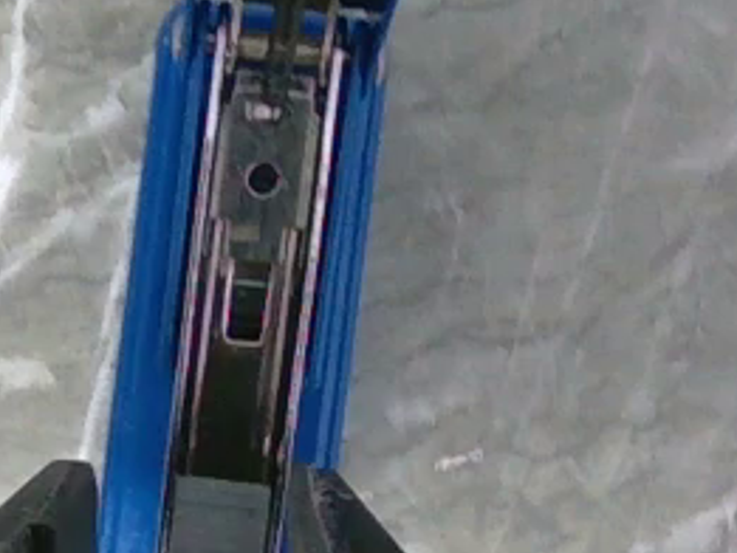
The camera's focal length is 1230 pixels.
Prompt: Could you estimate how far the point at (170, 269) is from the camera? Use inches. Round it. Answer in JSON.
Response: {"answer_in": 6}

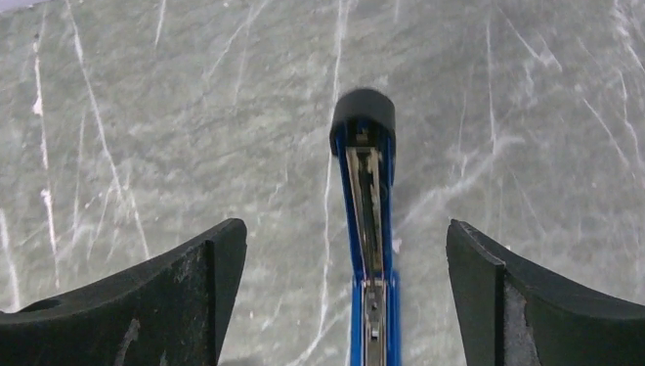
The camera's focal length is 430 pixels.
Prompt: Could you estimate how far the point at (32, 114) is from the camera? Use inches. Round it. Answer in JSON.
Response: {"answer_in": 14}

